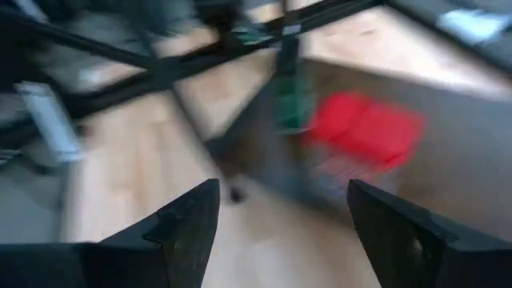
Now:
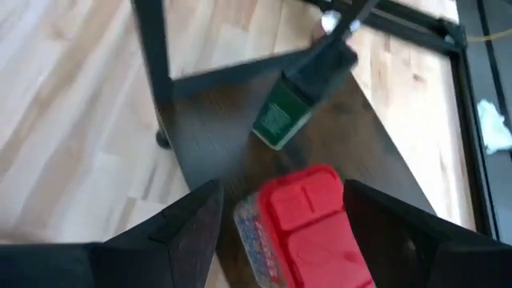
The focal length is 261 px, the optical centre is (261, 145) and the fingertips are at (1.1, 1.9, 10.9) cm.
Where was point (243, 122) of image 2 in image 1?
[271, 134]
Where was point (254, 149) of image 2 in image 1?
[292, 141]
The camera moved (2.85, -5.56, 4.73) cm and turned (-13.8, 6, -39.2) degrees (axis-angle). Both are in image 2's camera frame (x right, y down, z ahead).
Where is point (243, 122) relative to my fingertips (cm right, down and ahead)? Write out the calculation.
In image 1: (271, 134)
Lens distortion: small
With the camera's turn undone = (271, 134) rotated by (13.8, -6, 39.2) degrees = (272, 74)
Shift in y = 74 - 122 = -48 px
Pixels from centre = 74 - 145 = -71 px
Depth = (focal length · move down - pixels from centre · move ahead) / shift = (261 · (-5.56) - (-71) · 4.73) / (-48) = (-1451.16 - (-335.83)) / (-48) = -1115.33 / (-48) = 23.2 cm
Right of the camera = (x - centre x) · depth / focal length = (243 - 261) · 23.2 / 261 = -1.6 cm
Down from the camera = (y - centre y) · depth / focal length = (122 - 145) · 23.2 / 261 = -2.0 cm
From the fingertips = (right, down, depth) - fingertips = (-1.6, -2.0, 23.2) - (1.1, 1.9, 10.9) = (-2.7, -3.9, 12.3) cm
Between the fingers? no
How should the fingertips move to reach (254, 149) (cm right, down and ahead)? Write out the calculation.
In image 1: (292, 141)
Lens distortion: small
With the camera's turn undone = (292, 141) rotated by (13.8, -6, 39.2) degrees = (283, 94)
Shift in y = 94 - 149 = -55 px
Pixels from centre = 94 - 145 = -51 px
Depth = (focal length · move down - pixels from centre · move ahead) / shift = (261 · (-5.56) - (-51) · 4.73) / (-55) = (-1451.16 - (-241.23)) / (-55) = -1209.93 / (-55) = 22.0 cm
Right of the camera = (x - centre x) · depth / focal length = (254 - 261) · 22.0 / 261 = -0.6 cm
Down from the camera = (y - centre y) · depth / focal length = (149 - 145) · 22.0 / 261 = 0.3 cm
From the fingertips = (right, down, depth) - fingertips = (-0.6, 0.3, 22.0) - (1.1, 1.9, 10.9) = (-1.7, -1.6, 11.1) cm
Between the fingers? no
